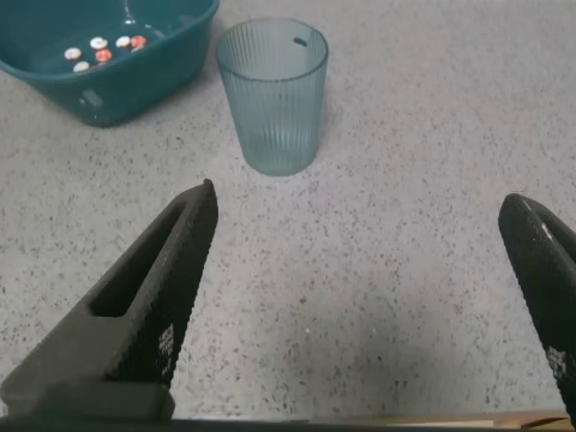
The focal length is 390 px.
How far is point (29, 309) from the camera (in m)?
0.279
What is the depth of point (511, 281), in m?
0.308
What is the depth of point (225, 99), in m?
0.418
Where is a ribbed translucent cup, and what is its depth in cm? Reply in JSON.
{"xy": [271, 48], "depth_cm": 33.2}
